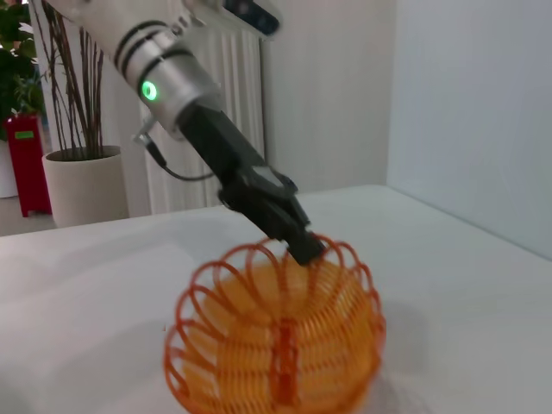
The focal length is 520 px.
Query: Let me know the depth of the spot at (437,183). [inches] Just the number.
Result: 29.3
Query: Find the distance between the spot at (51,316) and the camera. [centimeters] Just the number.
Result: 49.3
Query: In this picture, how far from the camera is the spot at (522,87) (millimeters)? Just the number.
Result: 579
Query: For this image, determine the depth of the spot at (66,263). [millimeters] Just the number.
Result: 614
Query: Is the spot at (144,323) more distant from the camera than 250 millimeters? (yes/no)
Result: Yes.
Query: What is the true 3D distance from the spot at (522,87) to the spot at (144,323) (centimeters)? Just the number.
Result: 46.6
